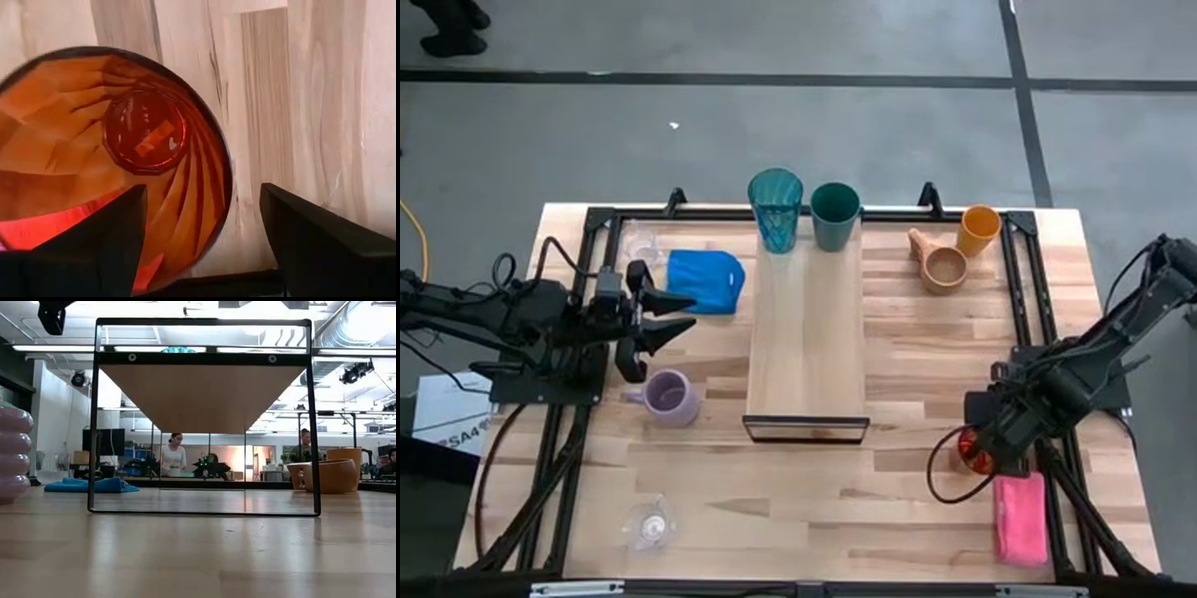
* **viewer distance to the red cup @ x=101, y=161 (mm):** 197
* **pixel x=267, y=241 camera range (mm):** 225
* **point-to-point distance the red cup @ x=101, y=161–pixel x=306, y=159 (mm):** 155
* **distance between pixel x=317, y=97 and pixel x=164, y=30 (mm):** 119
